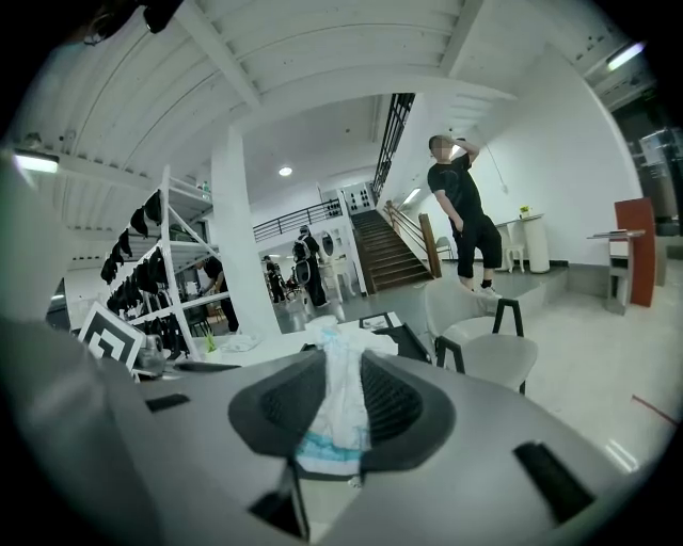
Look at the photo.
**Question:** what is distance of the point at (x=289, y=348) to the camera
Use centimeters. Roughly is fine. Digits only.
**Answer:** 54

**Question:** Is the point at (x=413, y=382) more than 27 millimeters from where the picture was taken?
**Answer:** Yes.

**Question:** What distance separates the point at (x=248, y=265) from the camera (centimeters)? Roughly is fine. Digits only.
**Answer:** 123

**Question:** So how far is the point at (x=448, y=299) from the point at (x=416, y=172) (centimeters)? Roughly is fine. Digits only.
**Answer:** 404

